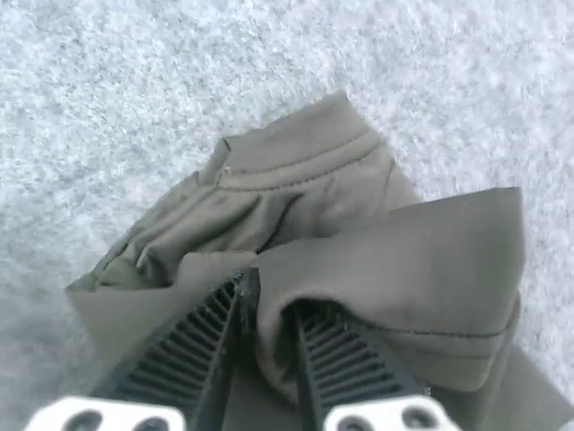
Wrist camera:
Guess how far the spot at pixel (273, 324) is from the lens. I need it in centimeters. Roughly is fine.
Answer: It's about 12 cm away.
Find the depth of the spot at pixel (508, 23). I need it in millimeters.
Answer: That's 193 mm.
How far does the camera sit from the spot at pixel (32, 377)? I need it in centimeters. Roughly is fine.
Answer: Approximately 16 cm.
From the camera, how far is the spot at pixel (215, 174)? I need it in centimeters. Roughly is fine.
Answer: Depth: 15 cm.
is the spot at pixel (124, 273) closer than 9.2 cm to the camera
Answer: No.
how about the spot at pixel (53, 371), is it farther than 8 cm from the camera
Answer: Yes.
